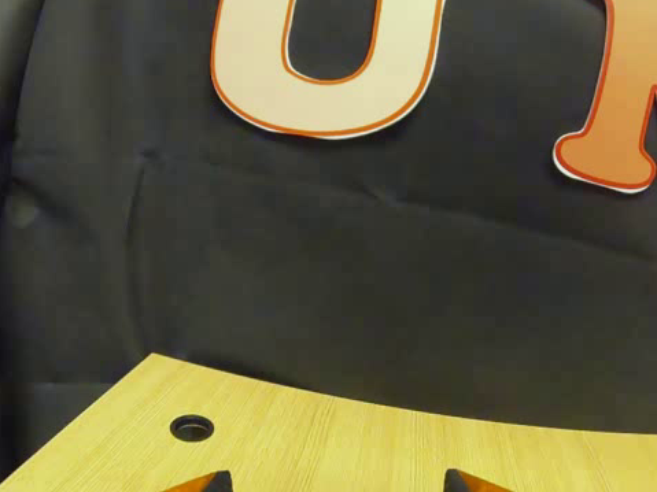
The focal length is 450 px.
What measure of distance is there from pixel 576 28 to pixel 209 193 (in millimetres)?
486

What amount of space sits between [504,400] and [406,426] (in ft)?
0.456

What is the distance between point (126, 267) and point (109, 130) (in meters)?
0.221

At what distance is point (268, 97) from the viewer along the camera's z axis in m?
0.481

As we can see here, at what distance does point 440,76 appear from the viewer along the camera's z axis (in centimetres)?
42.0

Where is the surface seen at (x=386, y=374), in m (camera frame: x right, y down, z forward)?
(0.076, 0.191, 0.548)

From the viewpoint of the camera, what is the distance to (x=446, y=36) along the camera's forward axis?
40.5 centimetres

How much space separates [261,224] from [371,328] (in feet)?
0.653

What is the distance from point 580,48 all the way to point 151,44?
0.522 m

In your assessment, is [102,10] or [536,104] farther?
[102,10]

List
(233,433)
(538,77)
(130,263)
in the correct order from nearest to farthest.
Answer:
1. (538,77)
2. (233,433)
3. (130,263)

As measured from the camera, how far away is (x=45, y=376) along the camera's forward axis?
57.2cm

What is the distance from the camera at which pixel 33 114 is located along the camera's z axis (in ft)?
1.608

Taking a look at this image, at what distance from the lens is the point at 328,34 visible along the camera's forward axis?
445 mm

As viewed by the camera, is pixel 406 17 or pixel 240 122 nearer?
pixel 406 17

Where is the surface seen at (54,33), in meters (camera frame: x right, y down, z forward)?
(-0.385, -0.355, 0.463)

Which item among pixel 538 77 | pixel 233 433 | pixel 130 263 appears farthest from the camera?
pixel 130 263

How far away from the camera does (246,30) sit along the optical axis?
46.6 cm

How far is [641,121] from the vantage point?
0.366m

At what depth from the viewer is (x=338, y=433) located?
1.635ft

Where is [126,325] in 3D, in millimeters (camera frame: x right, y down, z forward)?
(-305, 128, 601)

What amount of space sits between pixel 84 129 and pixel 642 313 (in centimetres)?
75.9
